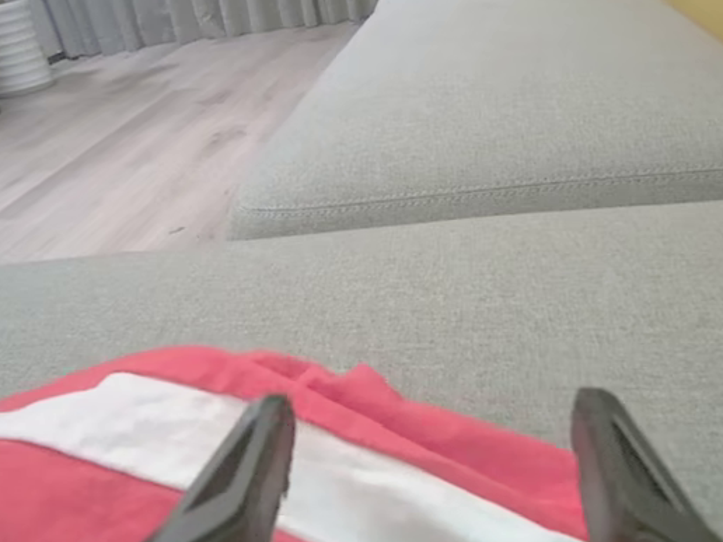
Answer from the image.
* **farther item, the point at [538, 457] vs the point at [140, 53]:** the point at [140, 53]
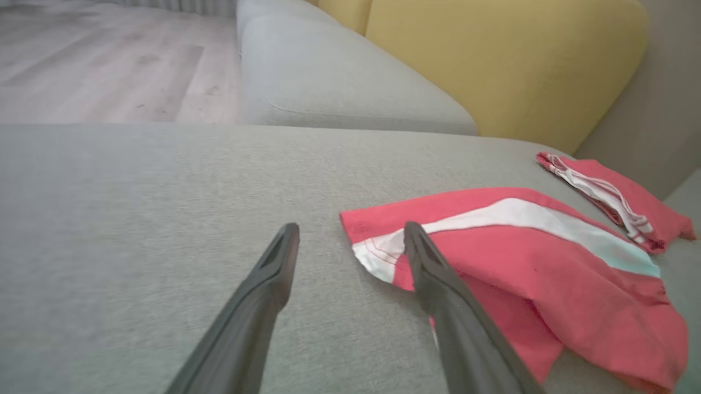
* **farther item, the point at [65, 30] vs the point at [237, 263]:** the point at [65, 30]
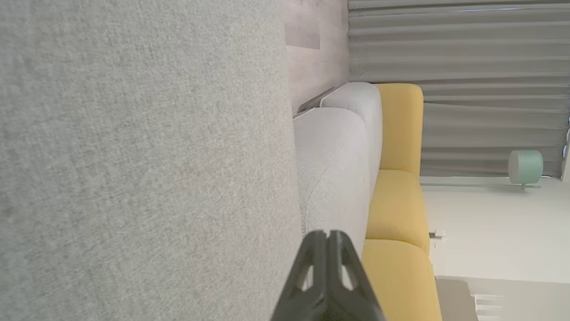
* **farther item, the point at [187, 199] vs the point at [501, 45]:** the point at [501, 45]
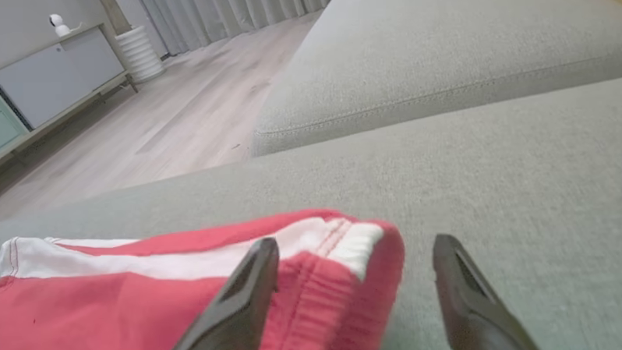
* **farther item, the point at [341, 287] vs the point at [553, 224]:** the point at [553, 224]
